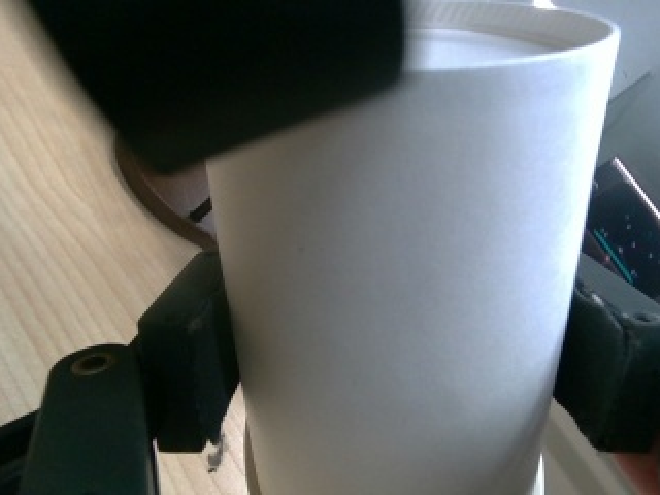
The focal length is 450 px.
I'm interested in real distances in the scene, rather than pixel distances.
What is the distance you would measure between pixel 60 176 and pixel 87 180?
0.014 metres

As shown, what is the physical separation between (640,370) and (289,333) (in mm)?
52

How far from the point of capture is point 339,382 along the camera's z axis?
6.0cm

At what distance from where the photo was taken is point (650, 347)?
0.062 metres

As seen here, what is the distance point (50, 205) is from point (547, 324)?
0.217 meters

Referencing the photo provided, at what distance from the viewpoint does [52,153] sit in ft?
0.751

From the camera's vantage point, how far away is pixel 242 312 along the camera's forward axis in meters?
0.068

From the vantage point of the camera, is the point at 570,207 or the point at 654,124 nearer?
the point at 570,207

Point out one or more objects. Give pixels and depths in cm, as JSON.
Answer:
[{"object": "cup", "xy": [399, 279], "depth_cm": 5.2}]

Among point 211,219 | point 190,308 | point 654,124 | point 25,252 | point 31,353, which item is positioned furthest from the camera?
point 654,124

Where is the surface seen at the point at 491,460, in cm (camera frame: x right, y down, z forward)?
(2.5, 3.3, 6.8)

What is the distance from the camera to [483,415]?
0.207 feet

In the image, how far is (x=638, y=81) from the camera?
128.14 inches

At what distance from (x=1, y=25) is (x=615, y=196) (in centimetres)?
194.5

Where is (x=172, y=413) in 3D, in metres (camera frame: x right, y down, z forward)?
(-0.023, 0.025, 0.068)

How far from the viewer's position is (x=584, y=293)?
0.239ft

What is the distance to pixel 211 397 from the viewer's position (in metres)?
0.071

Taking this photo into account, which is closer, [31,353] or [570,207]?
[570,207]
